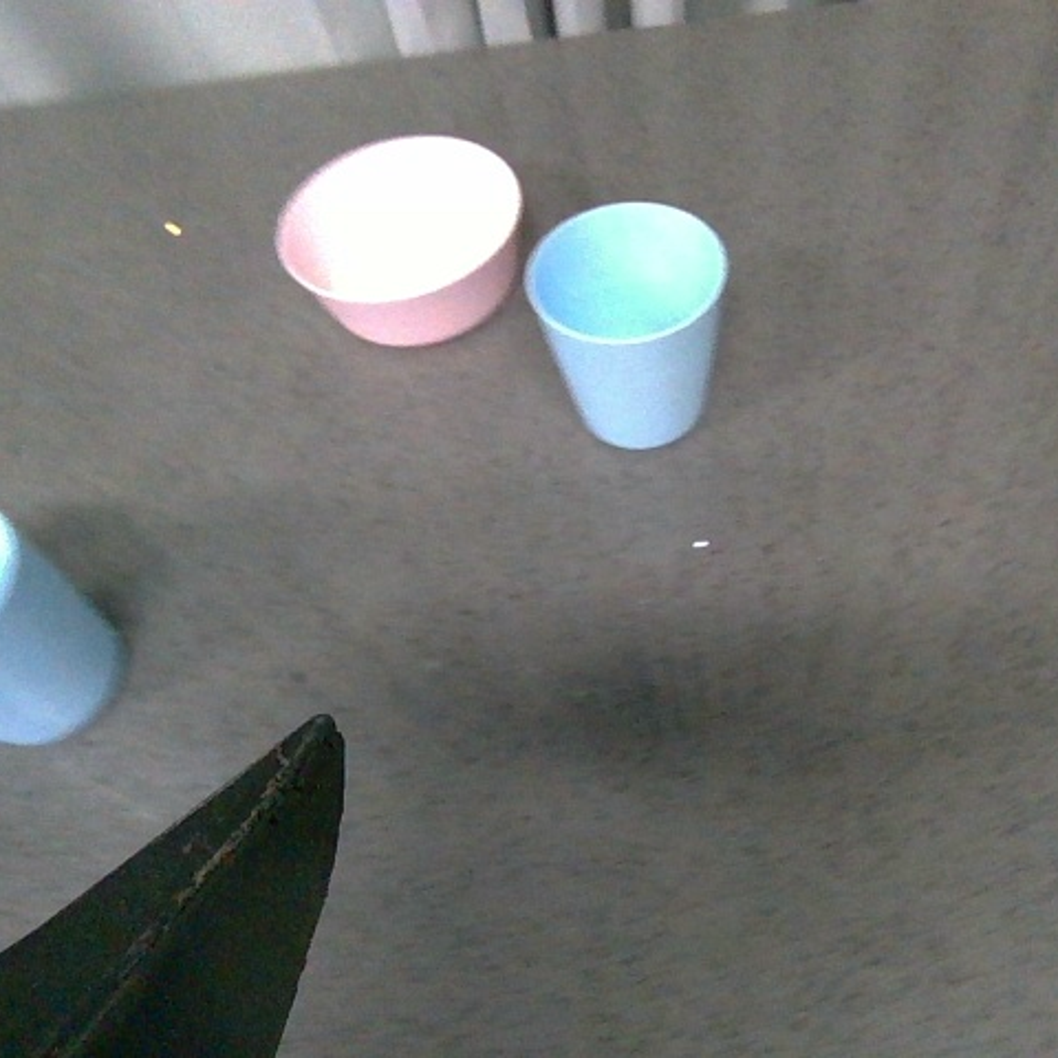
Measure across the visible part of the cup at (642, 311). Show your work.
True size ≈ 9.8 cm
Edges: (598, 208), (692, 427)
Size in the image = √((692 − 598)² + (427 − 208)²) = 238 px
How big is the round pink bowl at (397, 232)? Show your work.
True size ≈ 12.3 cm
Edges: (276, 241), (516, 241)
Size in the image = 516 − 276 = 240 px
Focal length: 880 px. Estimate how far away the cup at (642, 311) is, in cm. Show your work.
Distance = focal length × true size ÷ size in the image = 880 × 9.8 ÷ 238 = 36.2 cm
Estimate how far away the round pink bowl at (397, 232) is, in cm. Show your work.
Distance = focal length × true size ÷ size in the image = 880 × 12.3 ÷ 240 = 45.1 cm
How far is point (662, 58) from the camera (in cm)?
56.4
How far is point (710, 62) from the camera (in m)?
0.556
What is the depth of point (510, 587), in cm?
36.3
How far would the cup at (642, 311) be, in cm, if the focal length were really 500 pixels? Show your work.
Distance = focal length × true size ÷ size in the image = 500 × 9.8 ÷ 238 = 20.6 cm
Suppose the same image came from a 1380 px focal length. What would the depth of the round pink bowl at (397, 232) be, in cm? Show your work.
Distance = focal length × true size ÷ size in the image = 1380 × 12.3 ÷ 240 = 70.7 cm
